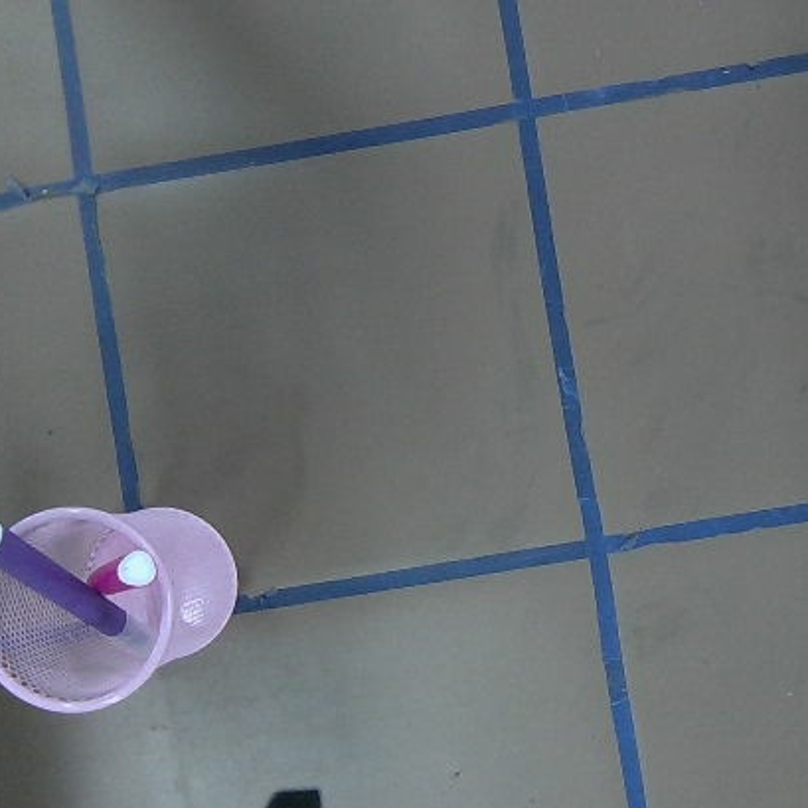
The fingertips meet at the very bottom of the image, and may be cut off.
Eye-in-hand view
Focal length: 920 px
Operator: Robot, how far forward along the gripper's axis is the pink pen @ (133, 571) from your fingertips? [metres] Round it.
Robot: Approx. 0.22 m
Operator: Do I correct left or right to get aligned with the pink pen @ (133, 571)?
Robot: Left
